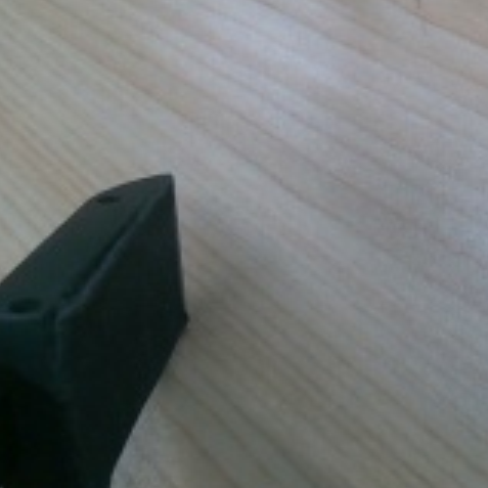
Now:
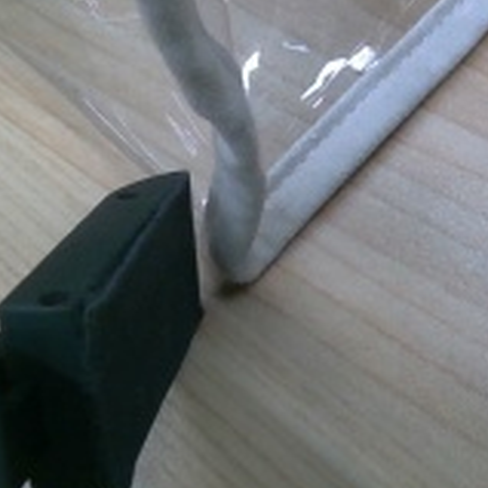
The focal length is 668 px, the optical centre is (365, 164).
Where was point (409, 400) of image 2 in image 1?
[462, 297]
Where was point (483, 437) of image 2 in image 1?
out of view
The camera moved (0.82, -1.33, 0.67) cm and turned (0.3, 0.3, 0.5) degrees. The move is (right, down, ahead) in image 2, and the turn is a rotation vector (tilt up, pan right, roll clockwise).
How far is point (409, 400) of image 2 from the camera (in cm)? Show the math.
Match in image 1: (462, 297)
Lens distortion: small
Without the rotation = (462, 297) rotated by (-0.3, -0.3, -0.5) degrees = (460, 300)
Disparity in y = 300 − 400 = -100 px
Pixels from centre = 300 − 164 = 136 px
Depth = (focal length × move down − pixels from centre × move ahead) ÷ disparity = (668 × (-1.33) − 136 × 0.67) ÷ (-100) = (-888.44 − 91.12) ÷ (-100) = -979.56 ÷ (-100) = 9.8 cm
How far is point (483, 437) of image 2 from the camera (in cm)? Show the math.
Match in image 1: out of view, so can't triangulate
Depth by eye ≈ 9.4 cm
